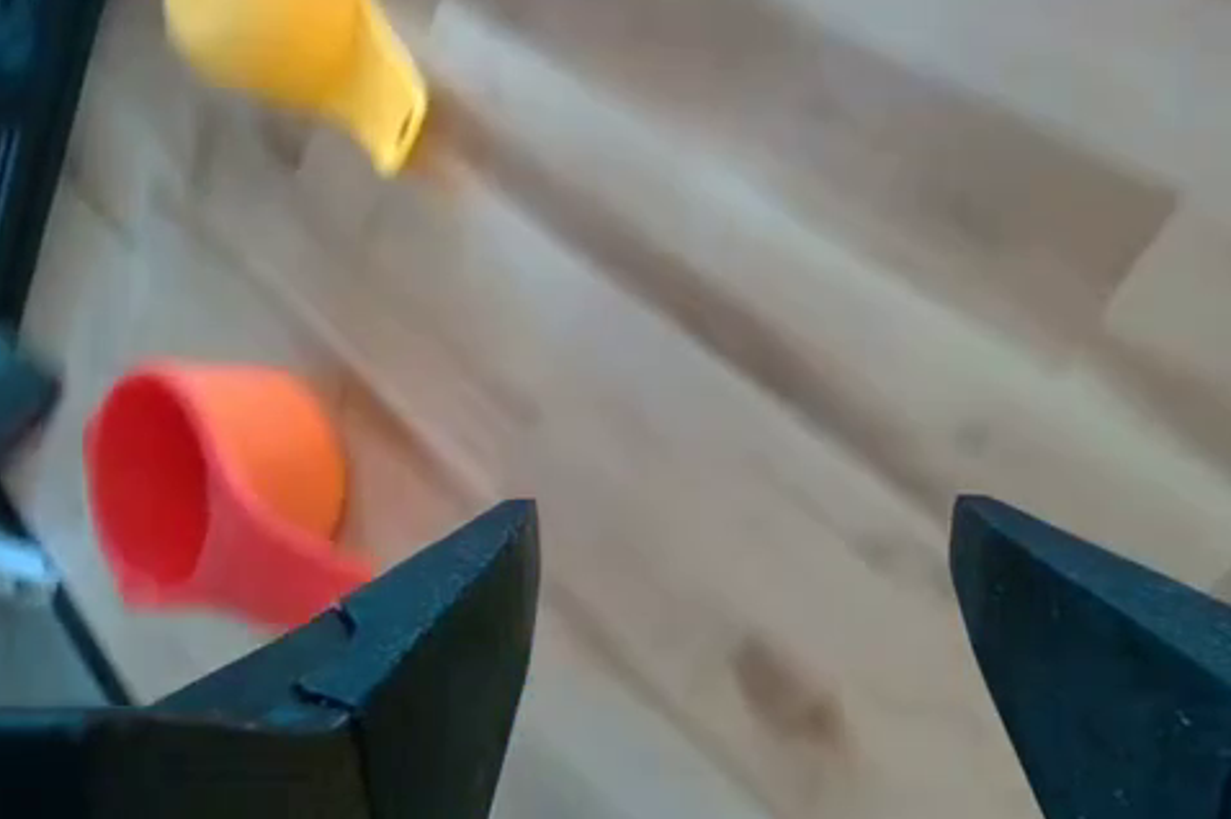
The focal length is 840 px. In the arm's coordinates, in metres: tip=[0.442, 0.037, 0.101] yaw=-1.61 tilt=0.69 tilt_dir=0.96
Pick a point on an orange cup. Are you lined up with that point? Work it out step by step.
Orange cup: pixel (215, 459)
Going straight down, the gripper lands at: (975, 464)
Gap right in the picture ≈ -0.213 m
Gap up in the picture ≈ -0.006 m
Picture right, in the arm's axes = (cos(yaw), sin(yaw)) = (cos(-1.61), sin(-1.61)) = (-0.039, -0.999)
Picture up, in the arm's axes = (-sin(yaw), cos(yaw)) = (0.999, -0.039)
Move = gap right × picture right + gap up × picture up = -0.213 × (-0.039, -0.999) + (-0.006) × (0.999, -0.039) = (0.002, 0.213) m
Target = tip + move = (0.442, 0.037) + (0.002, 0.213) = (0.444, 0.250) m
Distance to move = √(0.002² + 0.213²) = 0.213 m
Lined up (within 0.02 m)? 0.213 ≥ 0.02, so no
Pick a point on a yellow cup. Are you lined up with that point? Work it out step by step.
Yellow cup: pixel (279, 27)
Going straight down, the gripper lands at: (975, 464)
Gap right in the picture ≈ -0.224 m
Gap up in the picture ≈ 0.140 m
Picture right, in the arm's axes = (cos(yaw), sin(yaw)) = (cos(-1.61), sin(-1.61)) = (-0.039, -0.999)
Picture up, in the arm's axes = (-sin(yaw), cos(yaw)) = (0.999, -0.039)
Move = gap right × picture right + gap up × picture up = -0.224 × (-0.039, -0.999) + 0.140 × (0.999, -0.039) = (0.149, 0.218) m
Target = tip + move = (0.442, 0.037) + (0.149, 0.218) = (0.591, 0.255) m
Distance to move = √(0.149² + 0.218²) = 0.264 m
Lined up (within 0.02 m)? 0.264 ≥ 0.02, so no
